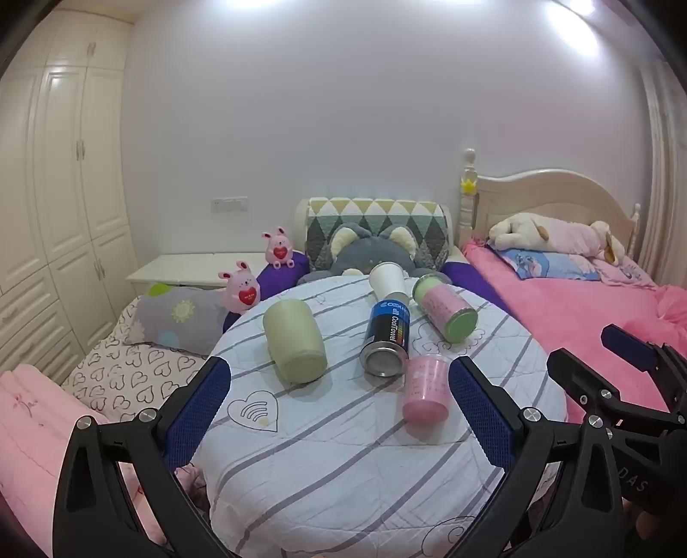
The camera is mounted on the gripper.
Q1. With the pale green cup at (292, 332) as the reference, is the pink cup at (428, 394) to its left or right in the image?
A1. Right.

Q2. Would a 4 cm gap between the fingers be too small for the pale green cup at (292, 332)? Reply YES or NO.
A2. YES.

Q3. Versus the white paper cup at (387, 281), is the pink cup at (428, 394) closer or farther in camera depth?
A3. Closer.

Q4. Camera-relative depth: does the white paper cup at (387, 281) move closer or farther to get to the pale green cup at (292, 332)?
A4. Closer.

Q5. Moving the pink cup at (428, 394) toward the white paper cup at (387, 281): up or down, as seen in the picture?
A5. Up.

